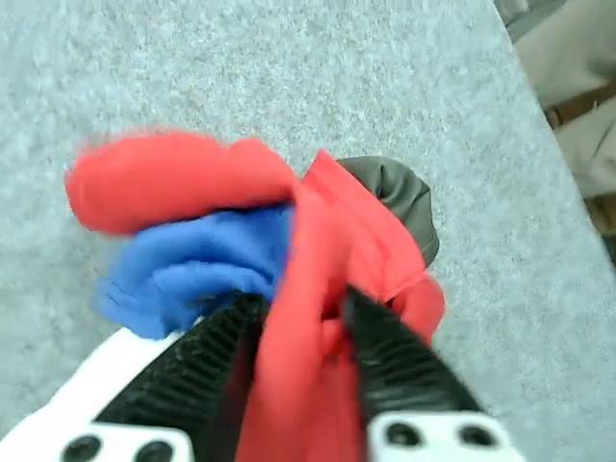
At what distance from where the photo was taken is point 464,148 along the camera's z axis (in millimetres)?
328

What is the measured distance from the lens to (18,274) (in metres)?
0.252

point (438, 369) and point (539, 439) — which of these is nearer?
point (438, 369)

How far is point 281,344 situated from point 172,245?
1.91 inches

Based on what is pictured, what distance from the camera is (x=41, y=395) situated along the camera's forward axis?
0.805 ft

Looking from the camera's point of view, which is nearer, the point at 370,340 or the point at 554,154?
the point at 370,340

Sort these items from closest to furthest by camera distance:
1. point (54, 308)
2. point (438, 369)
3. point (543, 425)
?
point (438, 369) → point (54, 308) → point (543, 425)

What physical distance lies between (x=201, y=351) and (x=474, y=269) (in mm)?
265

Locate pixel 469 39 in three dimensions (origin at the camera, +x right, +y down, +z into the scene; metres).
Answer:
(0.133, -0.143, 0.341)

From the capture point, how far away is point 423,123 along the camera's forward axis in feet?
1.063

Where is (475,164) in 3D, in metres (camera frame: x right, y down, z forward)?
(0.134, -0.046, 0.329)

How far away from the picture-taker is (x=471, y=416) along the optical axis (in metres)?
0.078

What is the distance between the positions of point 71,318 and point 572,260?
13.87 inches

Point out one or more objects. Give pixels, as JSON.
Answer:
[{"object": "dark shirt", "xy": [398, 192]}]

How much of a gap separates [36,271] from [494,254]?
304 mm

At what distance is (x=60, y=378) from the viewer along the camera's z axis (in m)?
0.248

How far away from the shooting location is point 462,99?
33.3cm

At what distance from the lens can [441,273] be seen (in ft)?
1.027
